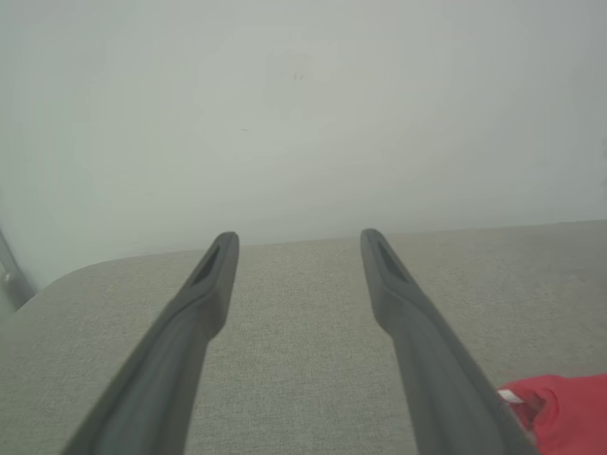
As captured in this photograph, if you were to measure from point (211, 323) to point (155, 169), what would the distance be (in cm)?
63.3

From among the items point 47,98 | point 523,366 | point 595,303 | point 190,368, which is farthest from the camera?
point 47,98

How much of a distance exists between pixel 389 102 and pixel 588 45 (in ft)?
1.392

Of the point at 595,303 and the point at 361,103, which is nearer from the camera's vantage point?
the point at 595,303

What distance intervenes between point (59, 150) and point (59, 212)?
14.1 cm

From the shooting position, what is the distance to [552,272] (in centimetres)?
38.1

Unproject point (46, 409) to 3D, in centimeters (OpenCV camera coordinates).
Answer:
(-21.4, 15.2, 25.9)

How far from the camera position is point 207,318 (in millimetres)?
80

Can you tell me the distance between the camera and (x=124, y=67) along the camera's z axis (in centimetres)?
55.0

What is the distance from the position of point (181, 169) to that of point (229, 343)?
1.432ft

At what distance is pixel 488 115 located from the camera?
2.021 ft

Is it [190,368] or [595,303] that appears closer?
[190,368]

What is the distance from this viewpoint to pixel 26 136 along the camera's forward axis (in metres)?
0.592

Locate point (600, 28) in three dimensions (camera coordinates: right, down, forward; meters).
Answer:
(0.596, -0.400, 0.552)

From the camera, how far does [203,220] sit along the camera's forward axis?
68.6cm

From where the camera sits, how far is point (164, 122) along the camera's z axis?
1.951 feet

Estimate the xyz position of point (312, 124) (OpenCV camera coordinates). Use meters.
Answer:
(0.020, -0.205, 0.606)

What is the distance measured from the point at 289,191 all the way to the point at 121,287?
360mm

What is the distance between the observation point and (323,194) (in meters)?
0.669

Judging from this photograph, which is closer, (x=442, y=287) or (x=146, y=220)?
(x=442, y=287)

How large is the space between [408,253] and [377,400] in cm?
24.4

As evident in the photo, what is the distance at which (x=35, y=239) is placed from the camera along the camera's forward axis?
27.25 inches

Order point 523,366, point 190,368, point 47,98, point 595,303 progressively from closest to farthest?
1. point 190,368
2. point 523,366
3. point 595,303
4. point 47,98
